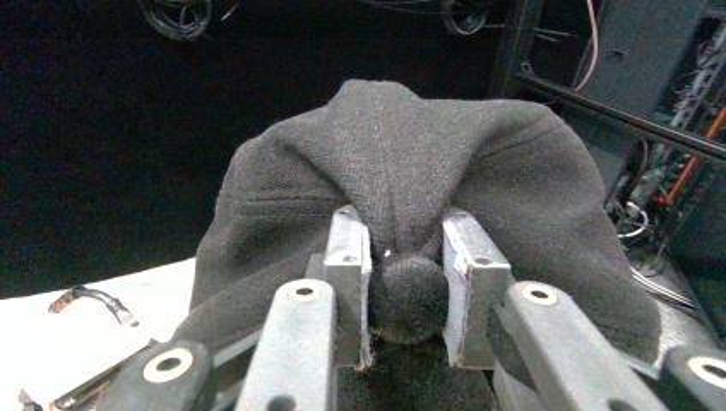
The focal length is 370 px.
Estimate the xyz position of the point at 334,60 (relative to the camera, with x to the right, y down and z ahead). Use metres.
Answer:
(-0.084, -0.440, 1.132)

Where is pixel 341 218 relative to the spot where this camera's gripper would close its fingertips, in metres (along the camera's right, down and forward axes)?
(-0.014, -0.003, -0.014)

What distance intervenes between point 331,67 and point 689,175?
1.513 metres

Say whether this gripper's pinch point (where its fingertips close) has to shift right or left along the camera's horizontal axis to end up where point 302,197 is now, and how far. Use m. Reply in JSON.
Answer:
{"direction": "left", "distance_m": 0.027}

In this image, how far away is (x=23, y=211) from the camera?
934 millimetres

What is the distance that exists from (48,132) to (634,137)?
1.578 metres

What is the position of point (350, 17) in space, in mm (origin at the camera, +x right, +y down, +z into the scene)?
(-36, -546, 1082)

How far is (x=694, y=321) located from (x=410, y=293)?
2.126 m

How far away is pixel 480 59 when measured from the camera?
1382 millimetres

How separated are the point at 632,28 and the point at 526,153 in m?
1.292

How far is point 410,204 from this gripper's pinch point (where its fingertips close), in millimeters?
20

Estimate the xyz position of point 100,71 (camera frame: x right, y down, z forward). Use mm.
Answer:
(-620, -317, 873)

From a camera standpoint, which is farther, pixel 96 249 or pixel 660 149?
pixel 660 149

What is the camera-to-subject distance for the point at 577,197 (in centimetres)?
11.8

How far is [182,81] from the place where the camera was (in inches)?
38.08

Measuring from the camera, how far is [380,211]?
0.308 ft

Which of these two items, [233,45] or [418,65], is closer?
[233,45]

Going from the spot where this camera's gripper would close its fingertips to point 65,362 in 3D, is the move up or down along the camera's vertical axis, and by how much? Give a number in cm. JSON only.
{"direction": "down", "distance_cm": 9.3}

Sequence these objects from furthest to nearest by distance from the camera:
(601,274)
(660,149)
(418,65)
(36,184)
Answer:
(660,149)
(418,65)
(36,184)
(601,274)

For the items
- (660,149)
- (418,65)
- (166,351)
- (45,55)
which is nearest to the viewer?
(166,351)

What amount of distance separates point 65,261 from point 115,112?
1.524 ft

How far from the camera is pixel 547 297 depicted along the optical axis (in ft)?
0.230

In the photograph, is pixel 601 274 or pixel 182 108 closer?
pixel 601 274

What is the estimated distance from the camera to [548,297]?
0.229ft

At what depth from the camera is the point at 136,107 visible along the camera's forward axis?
3.102ft

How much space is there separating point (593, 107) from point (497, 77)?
37.5 cm

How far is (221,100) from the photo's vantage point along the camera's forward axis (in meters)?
1.038
